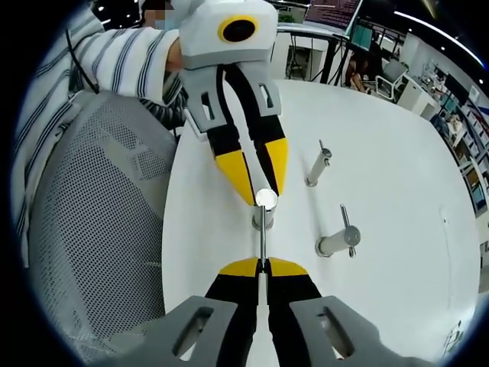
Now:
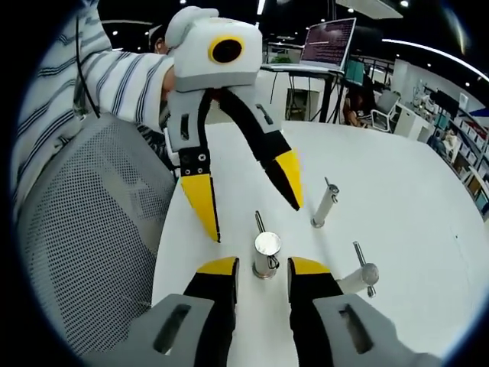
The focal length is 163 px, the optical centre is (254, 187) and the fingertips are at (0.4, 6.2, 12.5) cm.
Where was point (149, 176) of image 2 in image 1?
[149, 139]
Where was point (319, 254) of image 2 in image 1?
[310, 212]
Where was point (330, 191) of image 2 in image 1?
[323, 155]
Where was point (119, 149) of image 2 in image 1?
[118, 119]
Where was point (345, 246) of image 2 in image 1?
[334, 206]
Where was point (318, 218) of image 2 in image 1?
[311, 177]
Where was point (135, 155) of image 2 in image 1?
[134, 121]
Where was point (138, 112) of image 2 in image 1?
[140, 87]
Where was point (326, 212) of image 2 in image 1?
[319, 173]
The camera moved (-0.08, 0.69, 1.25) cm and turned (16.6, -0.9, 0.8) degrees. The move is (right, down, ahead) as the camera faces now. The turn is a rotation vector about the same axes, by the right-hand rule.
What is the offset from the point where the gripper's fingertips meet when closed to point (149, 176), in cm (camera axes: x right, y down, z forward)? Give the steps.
Match in image 1: (149, 139)
Lens distortion: too large to triangulate
Depth by eye ≈ 21.5 cm
Right of the camera ≈ -16.5 cm
Down from the camera ≈ -1.7 cm
From the fingertips = (right, down, depth) − fingertips = (-16.5, -1.7, 21.5) − (0.4, 6.2, 12.5) = (-16.9, -7.9, 9.0) cm
Between the fingers? no
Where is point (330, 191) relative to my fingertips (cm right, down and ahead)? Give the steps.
Match in image 1: (323, 155)
Lens distortion: too large to triangulate
Depth by eye ≈ 15.2 cm
Right of the camera ≈ 7.7 cm
Down from the camera ≈ 0.5 cm
From the fingertips = (right, down, depth) − fingertips = (7.7, 0.5, 15.2) − (0.4, 6.2, 12.5) = (7.3, -5.7, 2.7) cm
Between the fingers? no
